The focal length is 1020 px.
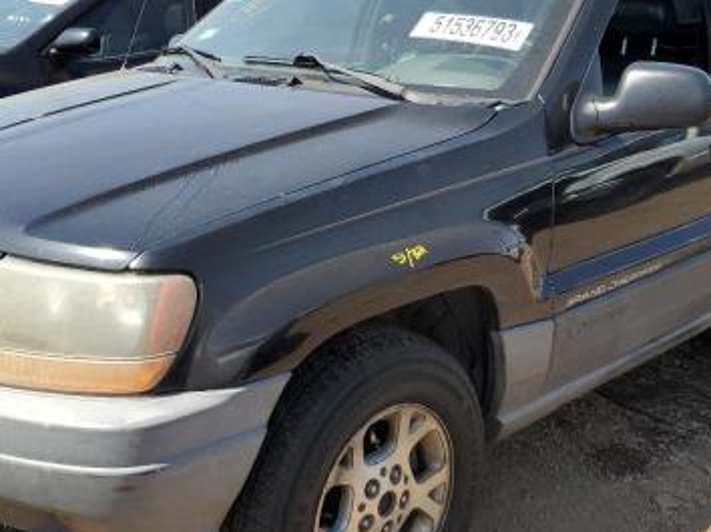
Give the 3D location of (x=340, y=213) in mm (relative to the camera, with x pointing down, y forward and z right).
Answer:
(-122, 2369, -35)

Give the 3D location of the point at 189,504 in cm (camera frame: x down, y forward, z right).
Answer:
(50, 214, -35)

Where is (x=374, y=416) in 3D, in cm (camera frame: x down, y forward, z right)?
(36, 245, 5)

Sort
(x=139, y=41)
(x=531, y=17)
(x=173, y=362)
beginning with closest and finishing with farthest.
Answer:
1. (x=173, y=362)
2. (x=531, y=17)
3. (x=139, y=41)

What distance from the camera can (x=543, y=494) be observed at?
3.46m

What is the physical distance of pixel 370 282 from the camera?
2.37 m

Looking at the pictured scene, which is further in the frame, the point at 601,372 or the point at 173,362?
the point at 601,372

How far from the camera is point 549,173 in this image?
9.39ft

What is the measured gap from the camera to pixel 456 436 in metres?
2.71

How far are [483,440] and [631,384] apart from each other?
5.87 feet

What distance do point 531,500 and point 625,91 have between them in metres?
1.40

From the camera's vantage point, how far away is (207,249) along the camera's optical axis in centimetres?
214

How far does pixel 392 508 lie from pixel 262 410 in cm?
60

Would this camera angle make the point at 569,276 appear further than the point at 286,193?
Yes

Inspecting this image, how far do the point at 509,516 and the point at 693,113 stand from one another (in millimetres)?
1391

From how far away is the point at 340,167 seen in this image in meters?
2.50

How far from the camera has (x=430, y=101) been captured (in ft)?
9.71

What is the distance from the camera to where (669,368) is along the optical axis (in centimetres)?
458

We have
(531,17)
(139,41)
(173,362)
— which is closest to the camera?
(173,362)

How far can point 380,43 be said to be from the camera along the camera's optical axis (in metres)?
3.28

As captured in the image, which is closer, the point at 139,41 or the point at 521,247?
the point at 521,247

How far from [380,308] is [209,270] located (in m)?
0.48

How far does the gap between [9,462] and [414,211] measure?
1.10 m
